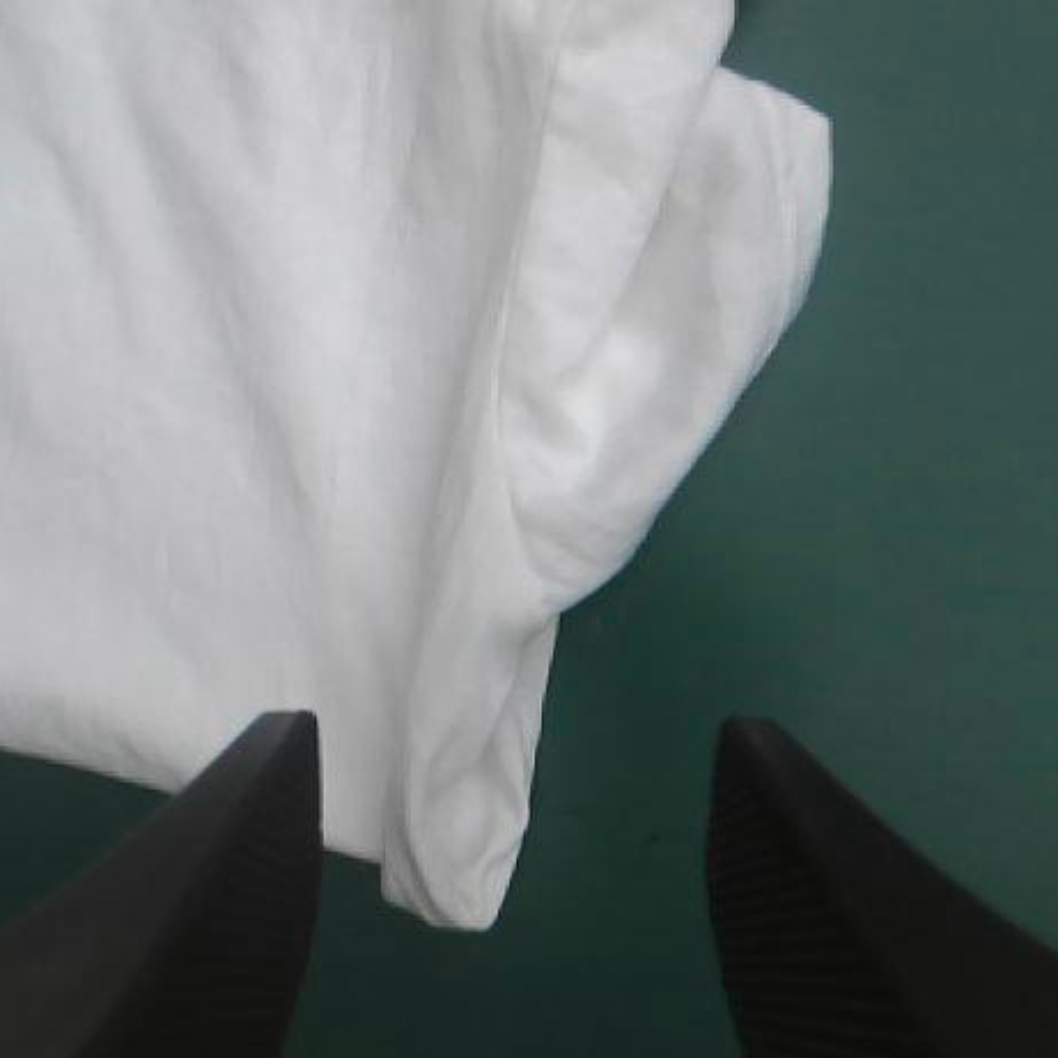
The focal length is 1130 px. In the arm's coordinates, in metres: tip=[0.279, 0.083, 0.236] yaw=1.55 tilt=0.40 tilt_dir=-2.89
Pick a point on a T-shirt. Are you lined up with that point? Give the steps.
T-shirt: at (485, 783)
Spot straight below the gripper: (576, 647)
Offset right in the picture ≈ -0.019 m
Offset up in the picture ≈ -0.029 m
Picture right, in the arm's axes = (cos(yaw), sin(yaw)) = (cos(1.55), sin(1.55)) = (0.021, 1.000)
Picture up, in the arm's axes = (-sin(yaw), cos(yaw)) = (-1.000, 0.021)
Move = offset right × picture right + offset up × picture up = -0.019 × (0.021, 1.000) + (-0.029) × (-1.000, 0.021) = (0.029, -0.020) m
New position = tip + move = (0.279, 0.083) + (0.029, -0.020) = (0.308, 0.063) m
Length of the move = √(0.029² + (-0.020)²) = 0.035 m
Lined up (within 0.02 m)? 0.035 ≥ 0.02, so no
